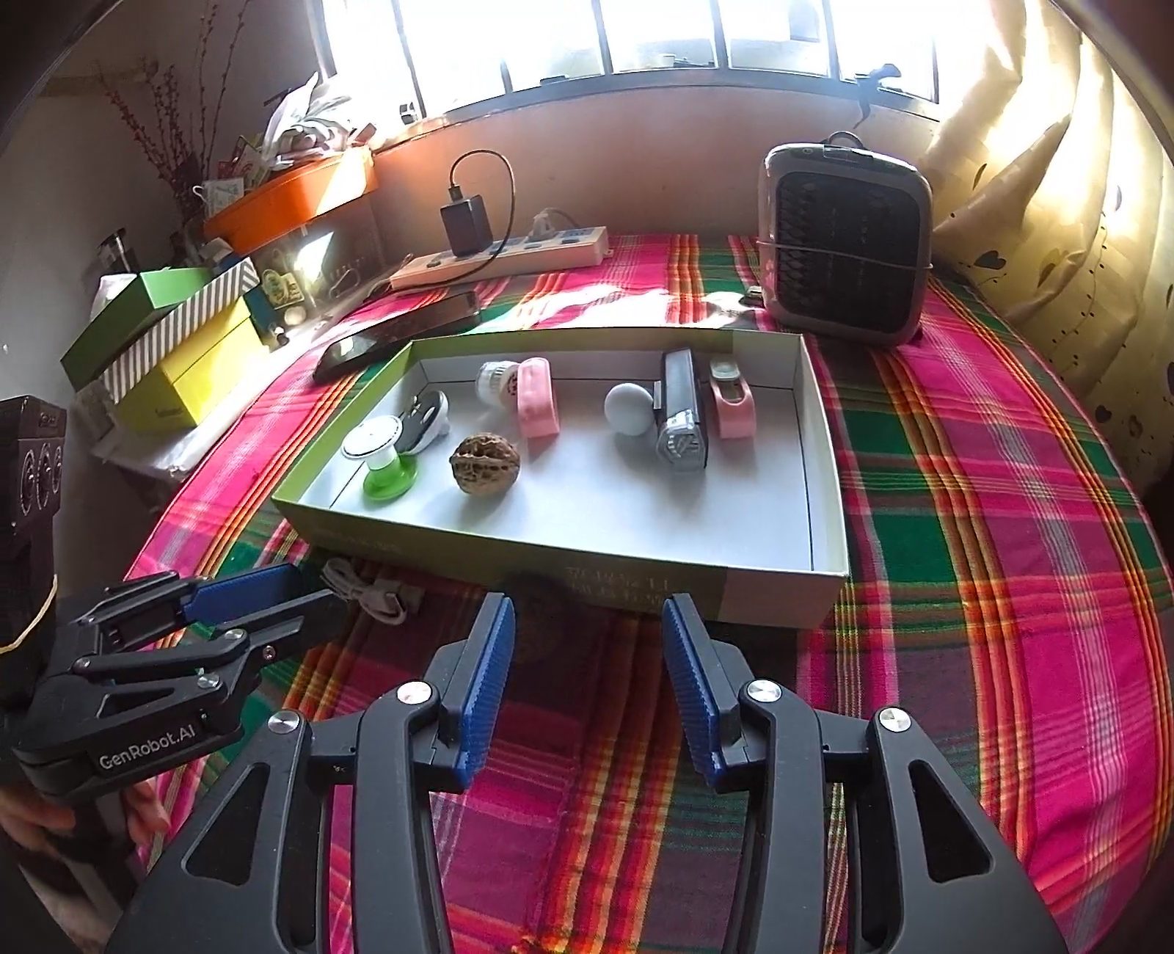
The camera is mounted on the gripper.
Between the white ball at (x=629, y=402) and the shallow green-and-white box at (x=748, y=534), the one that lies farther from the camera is the white ball.
